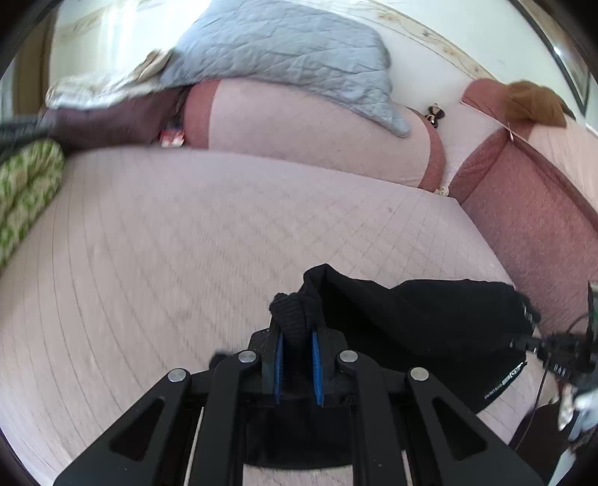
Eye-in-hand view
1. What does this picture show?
It shows a black gripper grasping a dark garment on a pale pink quilted sofa or bed with cushions and a folded blanket behind it.
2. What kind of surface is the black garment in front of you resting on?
It is resting on a pale pink quilted surface that looks like a large sofa or bed.
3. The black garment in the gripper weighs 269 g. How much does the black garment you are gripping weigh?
269 g
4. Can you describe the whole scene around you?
My gripper is holding a piece of black fabric that lies on a pale pink quilted sofa or bed. Along the back there are pink cushions, with a folded grey-blue quilted blanket on top, and a green and white patterned fabric sits at the left. At the right edge, part of another black robotic device with a cable can be seen.
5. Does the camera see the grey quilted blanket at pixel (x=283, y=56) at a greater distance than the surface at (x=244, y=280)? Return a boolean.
True
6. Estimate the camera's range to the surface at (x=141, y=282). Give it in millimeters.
227 mm.
